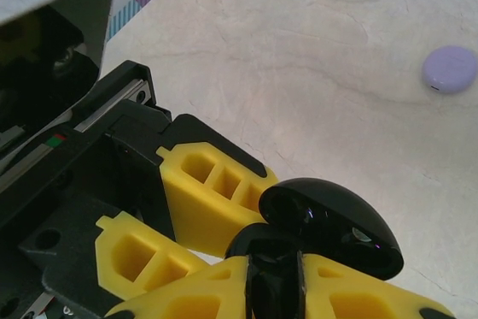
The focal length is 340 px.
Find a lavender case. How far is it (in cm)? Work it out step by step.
Pixel: (450, 69)
Edge pixels: (450, 45), (450, 93)
Apparent span = 93 − 45 = 48 px
True span ≈ 5.0 cm
Depth = focal length × true span ÷ apparent span = 340 × 5.0 ÷ 48 = 35.4 cm
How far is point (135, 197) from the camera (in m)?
0.130
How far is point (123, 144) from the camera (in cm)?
10.9
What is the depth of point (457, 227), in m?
0.293
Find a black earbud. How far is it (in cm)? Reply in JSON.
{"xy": [274, 295], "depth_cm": 8.4}
